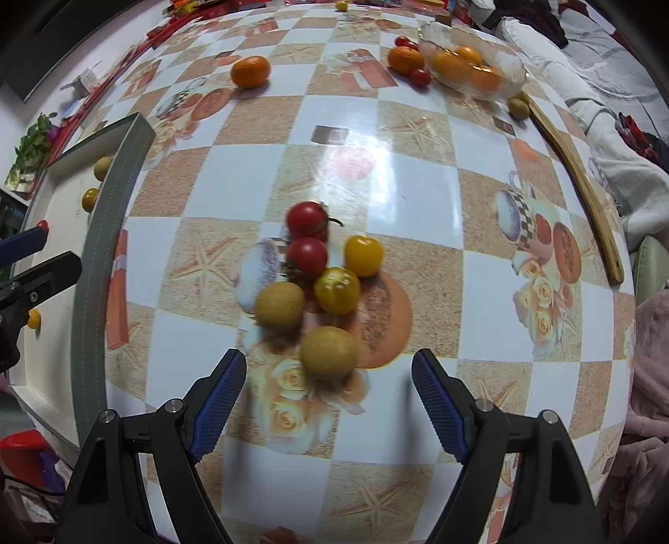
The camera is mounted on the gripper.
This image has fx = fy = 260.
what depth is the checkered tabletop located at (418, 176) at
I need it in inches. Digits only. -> 6
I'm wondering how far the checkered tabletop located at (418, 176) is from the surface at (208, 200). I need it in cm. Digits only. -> 15
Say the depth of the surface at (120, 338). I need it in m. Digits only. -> 0.14
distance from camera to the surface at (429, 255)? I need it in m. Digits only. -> 0.14
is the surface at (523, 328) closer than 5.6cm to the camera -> No
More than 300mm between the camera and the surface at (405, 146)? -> No
